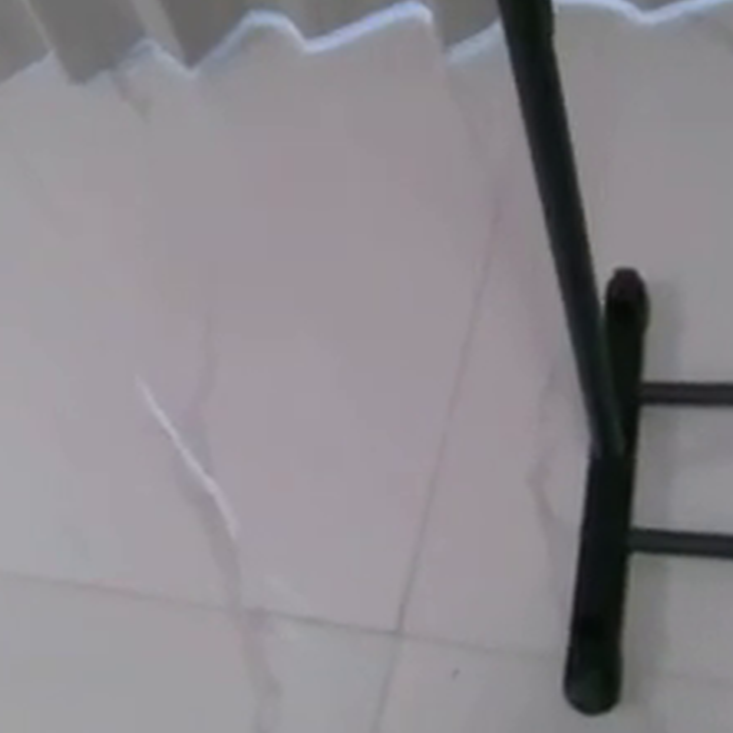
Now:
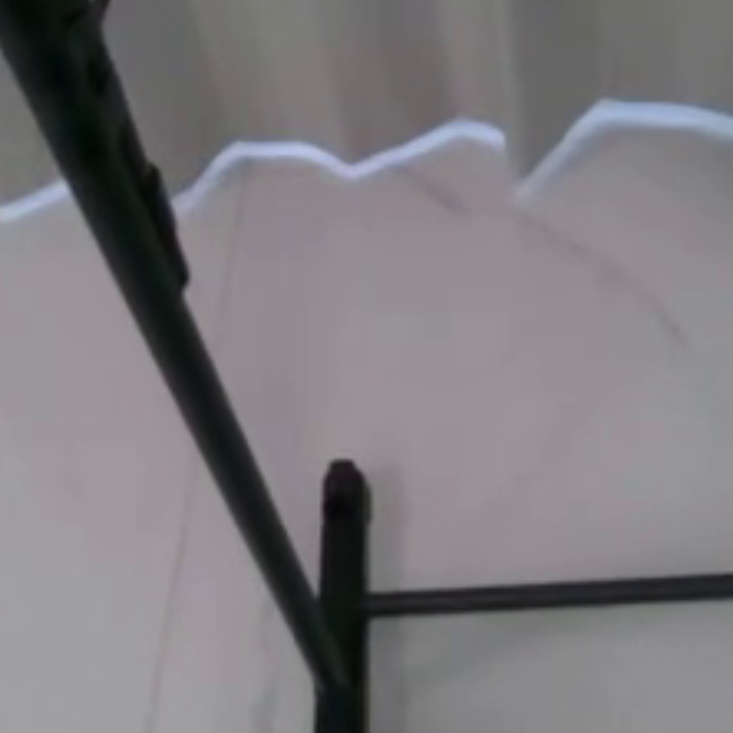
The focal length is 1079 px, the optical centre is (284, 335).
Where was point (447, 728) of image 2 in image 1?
[706, 498]
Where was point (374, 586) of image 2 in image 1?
[649, 377]
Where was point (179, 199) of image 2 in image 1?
[478, 40]
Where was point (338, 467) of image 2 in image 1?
[622, 274]
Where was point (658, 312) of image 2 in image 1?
out of view
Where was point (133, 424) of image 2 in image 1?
[428, 232]
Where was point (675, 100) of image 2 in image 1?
out of view
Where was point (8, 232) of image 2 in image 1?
[311, 64]
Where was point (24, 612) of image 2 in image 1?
[327, 378]
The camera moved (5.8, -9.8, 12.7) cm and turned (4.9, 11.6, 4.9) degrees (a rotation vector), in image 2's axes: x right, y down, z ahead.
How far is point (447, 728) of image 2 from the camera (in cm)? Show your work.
In image 1: (706, 498)
Lens distortion: small
Corrected for the turn = (706, 498) rotated by (-4.9, -11.6, -4.9) degrees = (489, 556)
Parallax in y = 556 - 728 = -172 px
Pixels from centre = 556 - 335 = 221 px
Depth = (focal length × move down - pixels from centre × move ahead) / parallax = (1079 × (-9.8) - 221 × 12.7) / (-172) = (-10574.2 - 2806.7) / (-172) = -13380.9 / (-172) = 77.8 cm
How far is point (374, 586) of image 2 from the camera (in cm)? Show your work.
In image 1: (649, 377)
Lens distortion: small
Corrected for the turn = (649, 377) rotated by (-4.9, -11.6, -4.9) degrees = (426, 445)
Parallax in y = 445 - 586 = -141 px
Pixels from centre = 445 - 335 = 110 px
Depth = (focal length × move down - pixels from centre × move ahead) / parallax = (1079 × (-9.8) - 110 × 12.7) / (-141) = (-10574.2 - 1397) / (-141) = -11971.2 / (-141) = 84.9 cm
